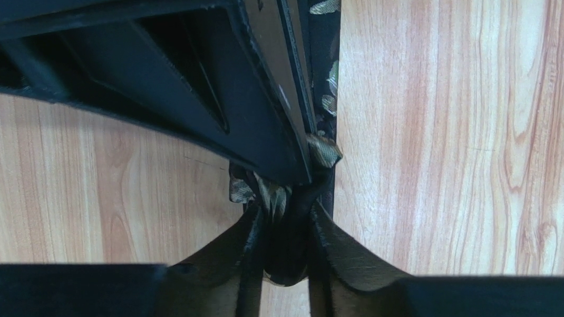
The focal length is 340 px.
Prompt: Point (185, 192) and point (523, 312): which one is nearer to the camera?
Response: point (523, 312)

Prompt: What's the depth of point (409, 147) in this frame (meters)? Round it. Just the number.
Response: 0.16

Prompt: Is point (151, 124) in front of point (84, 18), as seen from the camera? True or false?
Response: False

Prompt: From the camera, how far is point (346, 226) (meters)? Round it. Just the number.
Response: 0.16

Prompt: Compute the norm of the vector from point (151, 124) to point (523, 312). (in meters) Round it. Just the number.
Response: 0.10

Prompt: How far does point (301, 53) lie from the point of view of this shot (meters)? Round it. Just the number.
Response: 0.12

